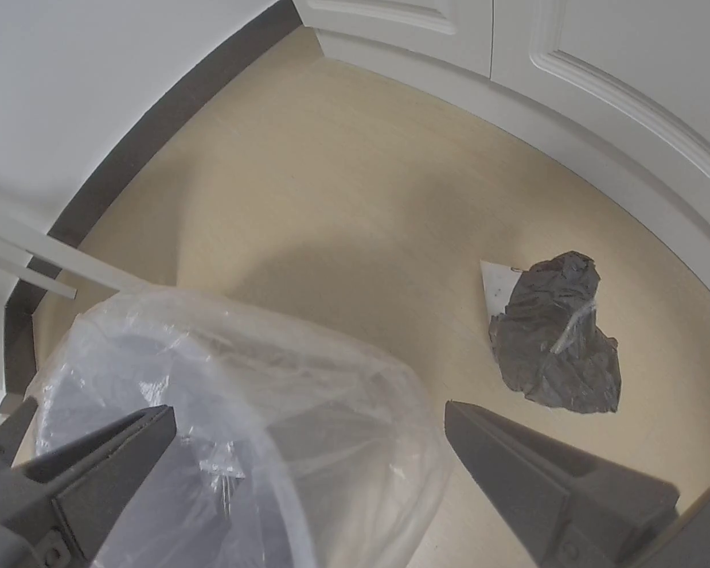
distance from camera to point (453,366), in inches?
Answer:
Around 12.6 in.
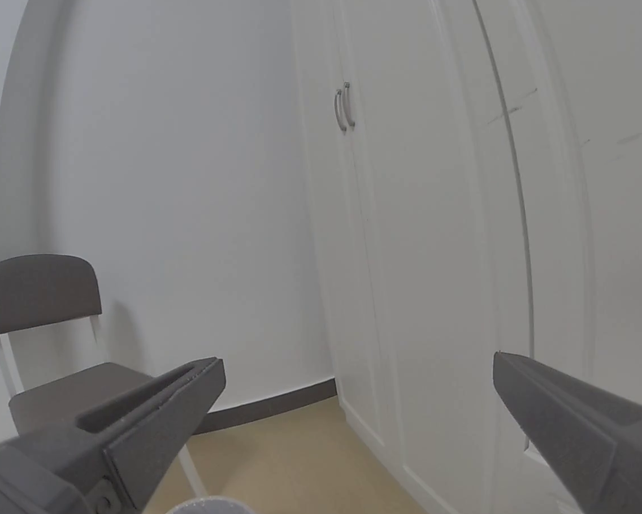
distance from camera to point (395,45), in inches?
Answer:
Around 16.5 in.
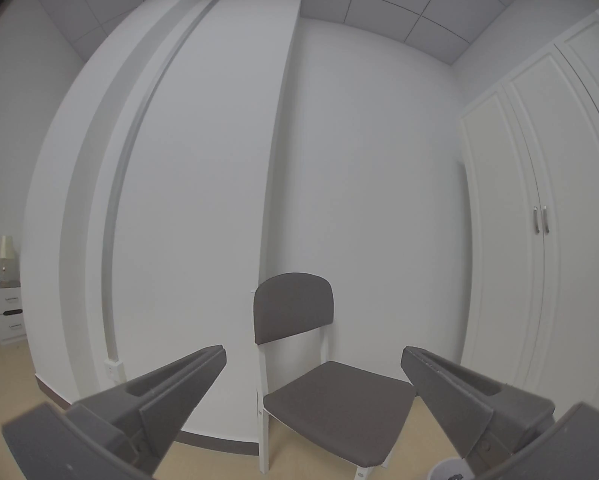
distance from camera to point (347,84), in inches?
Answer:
Around 42.0 in.
